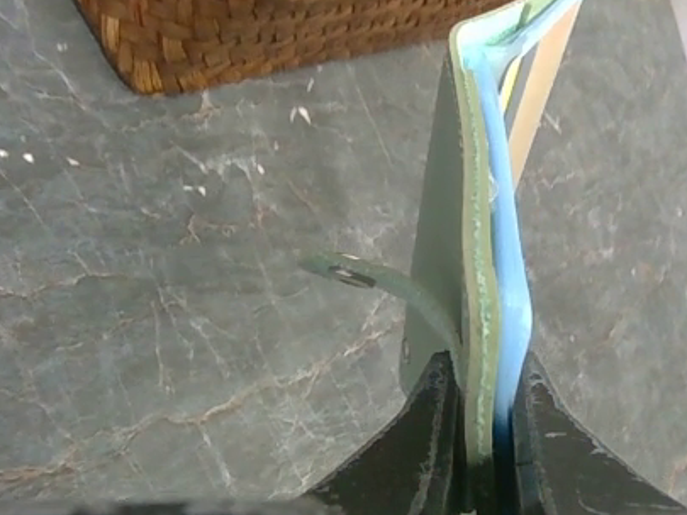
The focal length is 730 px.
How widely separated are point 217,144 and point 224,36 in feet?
0.179

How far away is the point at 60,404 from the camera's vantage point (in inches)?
9.53

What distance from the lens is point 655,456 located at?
0.479 meters

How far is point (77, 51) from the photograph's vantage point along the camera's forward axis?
0.924 feet

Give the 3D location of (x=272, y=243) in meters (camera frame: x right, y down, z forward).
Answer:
(-0.027, -0.006, 0.313)

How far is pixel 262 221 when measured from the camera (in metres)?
0.313

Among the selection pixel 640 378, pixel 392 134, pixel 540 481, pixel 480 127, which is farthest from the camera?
pixel 640 378

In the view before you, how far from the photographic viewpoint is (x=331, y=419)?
0.306m

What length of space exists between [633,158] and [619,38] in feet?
0.432

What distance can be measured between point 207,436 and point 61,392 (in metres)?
0.050

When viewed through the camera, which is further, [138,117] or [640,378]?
[640,378]

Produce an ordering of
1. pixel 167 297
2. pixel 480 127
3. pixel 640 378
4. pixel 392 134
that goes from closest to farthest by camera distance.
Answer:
1. pixel 480 127
2. pixel 167 297
3. pixel 392 134
4. pixel 640 378

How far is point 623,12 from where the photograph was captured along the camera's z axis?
0.677m

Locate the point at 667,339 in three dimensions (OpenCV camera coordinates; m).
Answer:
(0.254, 0.065, 0.541)

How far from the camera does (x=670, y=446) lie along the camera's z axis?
1.633 ft

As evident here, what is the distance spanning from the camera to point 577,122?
536 mm

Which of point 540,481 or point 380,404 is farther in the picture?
point 380,404

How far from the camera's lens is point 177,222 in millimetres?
287

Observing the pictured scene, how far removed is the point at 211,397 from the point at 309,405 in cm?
4.3

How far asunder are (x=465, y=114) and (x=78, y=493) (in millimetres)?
174

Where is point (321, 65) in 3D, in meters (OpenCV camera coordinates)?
(-0.009, -0.092, 0.363)

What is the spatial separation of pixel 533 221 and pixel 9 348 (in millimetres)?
309
